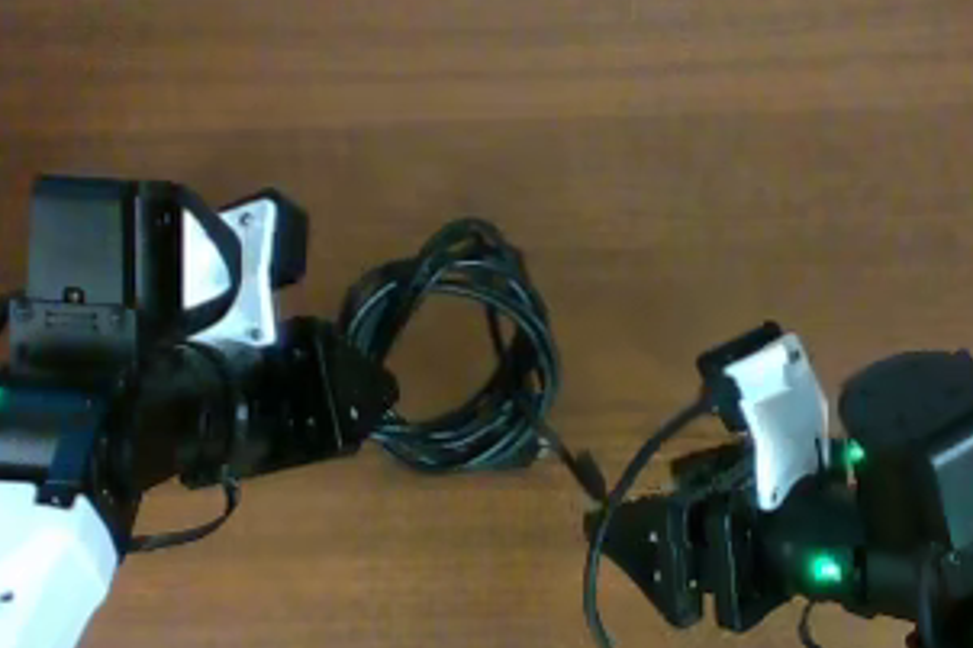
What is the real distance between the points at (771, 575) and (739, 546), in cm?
2.8
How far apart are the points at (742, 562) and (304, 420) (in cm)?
21.0
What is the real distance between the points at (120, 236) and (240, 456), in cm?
12.6
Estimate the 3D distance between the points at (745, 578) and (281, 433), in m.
0.223
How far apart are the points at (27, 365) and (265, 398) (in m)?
0.140
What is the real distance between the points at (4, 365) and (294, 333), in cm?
15.9
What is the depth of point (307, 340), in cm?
66.4
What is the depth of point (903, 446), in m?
0.581
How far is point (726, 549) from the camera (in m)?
0.666
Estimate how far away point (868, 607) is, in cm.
66.0
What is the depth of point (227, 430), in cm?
63.9
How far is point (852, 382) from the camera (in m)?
0.613
